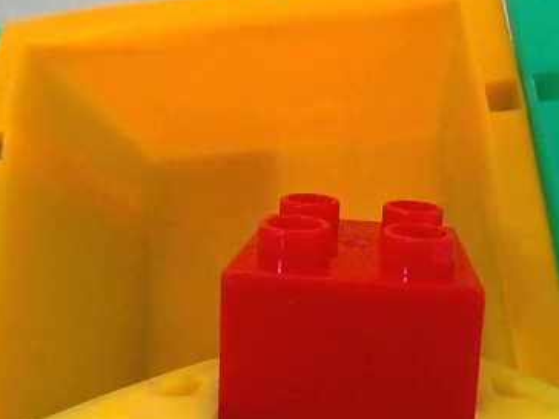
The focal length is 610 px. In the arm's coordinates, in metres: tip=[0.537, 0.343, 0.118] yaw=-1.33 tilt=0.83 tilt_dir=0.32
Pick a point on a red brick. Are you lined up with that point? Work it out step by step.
Red brick: at (350, 379)
Where the gripper would land if it went straight down: (341, 394)
Gap right in the image ≈ 0.003 m
Gap up in the image ≈ 0.001 m
Image right, in the arm's axes = (cos(yaw), sin(yaw)) = (cos(-1.33), sin(-1.33)) = (0.238, -0.971)
Image up, in the arm's axes = (-sin(yaw), cos(yaw)) = (0.971, 0.238)
Move = gap right × image right + gap up × image up = 0.003 × (0.238, -0.971) + 0.001 × (0.971, 0.238) = (0.002, -0.003) m
Goal = tip + move = (0.537, 0.343) + (0.002, -0.003) = (0.539, 0.340) m
Distance to move = √(0.002² + (-0.003)²) = 0.004 m
Lined up (within 0.02 m)? 0.004 < 0.02, so yes
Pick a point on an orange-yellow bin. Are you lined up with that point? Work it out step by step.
Orange-yellow bin: at (108, 172)
Where the gripper would land if it went straight down: (341, 394)
Gap right in the image ≈ -0.074 m
Gap up in the image ≈ 0.061 m
Image right, in the arm's axes = (cos(yaw), sin(yaw)) = (cos(-1.33), sin(-1.33)) = (0.238, -0.971)
Image up, in the arm's axes = (-sin(yaw), cos(yaw)) = (0.971, 0.238)
Move = gap right × image right + gap up × image up = -0.074 × (0.238, -0.971) + 0.061 × (0.971, 0.238) = (0.042, 0.086) m
Goal = tip + move = (0.537, 0.343) + (0.042, 0.086) = (0.579, 0.429) m
Distance to move = √(0.042² + 0.086²) = 0.096 m
Lined up (within 0.02 m)? 0.096 ≥ 0.02, so no
